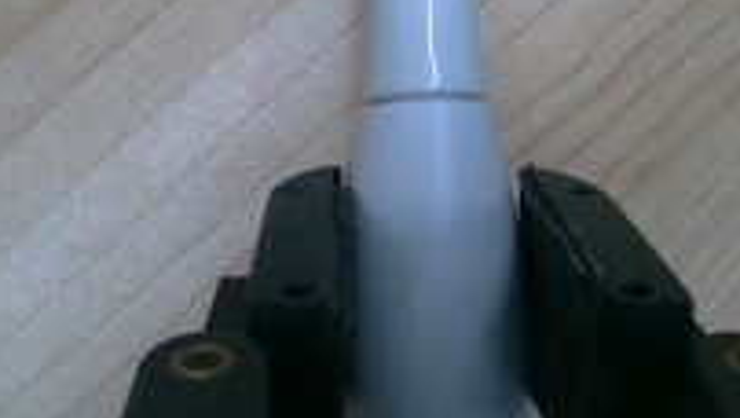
**I want to know how far the handle near (x=426, y=207) is from the camera. (Unit: centimetres) Roughly is fine. Tell me briefly.**
The handle near (x=426, y=207) is at a depth of 9 cm.

**What's the camera depth reading for pixel (x=452, y=130), in centimetres? Roughly is fine. Tell me briefly.**
Along the camera's viewing axis, pixel (x=452, y=130) is 9 cm out.

**Which is farther away in this picture, pixel (x=441, y=416) or pixel (x=679, y=199)? Use a full sentence.**
Of pixel (x=441, y=416) and pixel (x=679, y=199), the one with the larger depth is pixel (x=679, y=199).

**Does the camera see pixel (x=635, y=372) at a greater distance than pixel (x=203, y=287)?**
no

**I need to know if pixel (x=31, y=16) is closer than 4 cm to the camera.**
no

**distance from camera to pixel (x=540, y=192), in centimetres? Roughly is fine. Tell me briefly.**
The scene depth at pixel (x=540, y=192) is 9 cm.

**Tell me the distance between pixel (x=452, y=130) and pixel (x=441, y=416). (Unit: centimetres) Roughly is fine. Use a full sentence.**
Measured point to point, pixel (x=452, y=130) and pixel (x=441, y=416) are 3 cm apart.

